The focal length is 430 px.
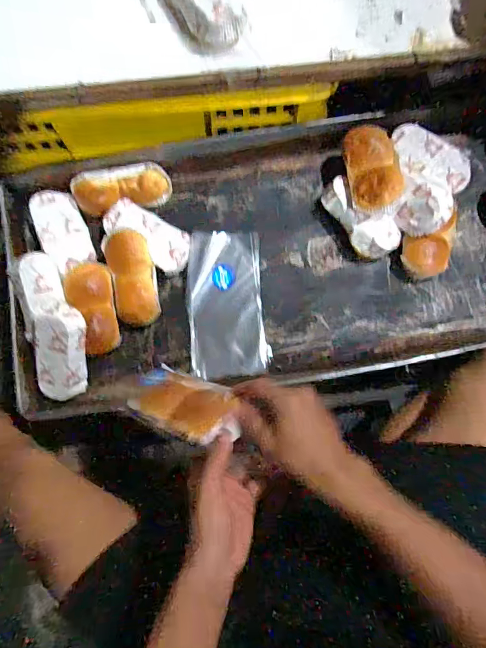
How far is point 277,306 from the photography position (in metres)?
0.67

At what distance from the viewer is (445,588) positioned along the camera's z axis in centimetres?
34.6

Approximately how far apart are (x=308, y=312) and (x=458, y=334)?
0.23 metres

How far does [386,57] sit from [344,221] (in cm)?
22.3

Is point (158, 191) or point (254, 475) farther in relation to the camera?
point (158, 191)

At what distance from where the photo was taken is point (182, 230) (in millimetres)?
649

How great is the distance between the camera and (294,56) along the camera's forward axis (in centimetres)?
56.8

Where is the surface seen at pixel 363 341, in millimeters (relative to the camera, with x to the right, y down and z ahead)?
(186, 27, 664)

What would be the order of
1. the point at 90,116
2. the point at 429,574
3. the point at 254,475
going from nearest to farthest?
the point at 429,574, the point at 254,475, the point at 90,116

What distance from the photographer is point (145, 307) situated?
615 mm

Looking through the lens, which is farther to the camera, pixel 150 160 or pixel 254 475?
pixel 150 160

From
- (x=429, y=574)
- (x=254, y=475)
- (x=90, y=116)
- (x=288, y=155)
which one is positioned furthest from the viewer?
(x=288, y=155)

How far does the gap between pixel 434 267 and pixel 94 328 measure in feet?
1.74

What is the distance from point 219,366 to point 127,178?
0.31m

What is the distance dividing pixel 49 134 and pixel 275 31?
363 millimetres

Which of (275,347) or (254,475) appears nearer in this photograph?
(254,475)

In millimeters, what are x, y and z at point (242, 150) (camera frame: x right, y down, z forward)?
(-1, -280, 674)

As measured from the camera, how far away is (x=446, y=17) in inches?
23.20

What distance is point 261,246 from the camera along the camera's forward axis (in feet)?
2.23

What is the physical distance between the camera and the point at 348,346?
0.66 m

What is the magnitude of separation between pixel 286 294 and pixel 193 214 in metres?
0.19

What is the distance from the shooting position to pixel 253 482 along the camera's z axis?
1.369ft

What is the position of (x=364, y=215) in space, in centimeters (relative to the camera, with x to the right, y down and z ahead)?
(18.0, -16.1, 62.9)
